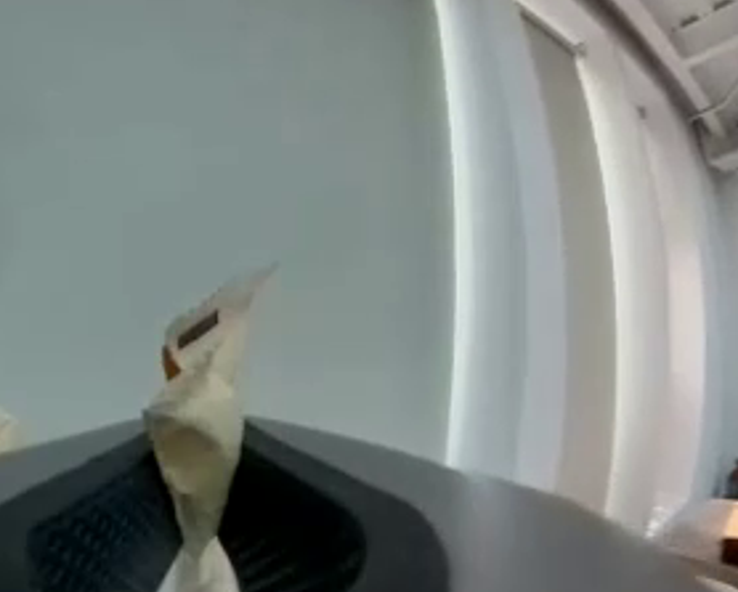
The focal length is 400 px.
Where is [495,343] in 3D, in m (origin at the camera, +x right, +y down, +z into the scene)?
(0.314, 0.120, 1.077)

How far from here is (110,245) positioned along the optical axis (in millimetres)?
583

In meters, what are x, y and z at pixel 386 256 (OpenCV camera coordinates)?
(0.043, -0.095, 1.020)

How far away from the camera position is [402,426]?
1039 mm

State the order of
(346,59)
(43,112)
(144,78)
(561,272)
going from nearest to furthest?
(43,112)
(144,78)
(346,59)
(561,272)

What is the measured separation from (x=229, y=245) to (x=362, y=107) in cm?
53.0

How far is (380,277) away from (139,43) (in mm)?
762

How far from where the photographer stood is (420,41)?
117.0cm

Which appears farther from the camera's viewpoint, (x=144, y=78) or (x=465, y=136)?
(x=465, y=136)

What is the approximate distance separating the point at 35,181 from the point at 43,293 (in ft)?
0.648

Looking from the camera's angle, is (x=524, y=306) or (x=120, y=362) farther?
(x=524, y=306)

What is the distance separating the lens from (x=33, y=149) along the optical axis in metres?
0.479

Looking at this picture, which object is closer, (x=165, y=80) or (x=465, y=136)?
(x=165, y=80)

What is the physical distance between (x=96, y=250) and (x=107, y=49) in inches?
16.32

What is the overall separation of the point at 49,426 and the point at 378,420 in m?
0.705

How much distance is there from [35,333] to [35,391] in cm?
9.9

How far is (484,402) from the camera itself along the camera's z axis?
1.079 meters

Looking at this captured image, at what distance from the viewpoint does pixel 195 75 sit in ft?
2.255

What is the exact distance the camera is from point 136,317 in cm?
61.9

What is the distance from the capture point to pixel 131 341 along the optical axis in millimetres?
614

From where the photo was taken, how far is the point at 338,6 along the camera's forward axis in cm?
96.2

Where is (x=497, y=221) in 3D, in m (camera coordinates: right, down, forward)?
(0.340, -0.182, 1.097)

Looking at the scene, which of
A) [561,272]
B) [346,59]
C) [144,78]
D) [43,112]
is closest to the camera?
[43,112]
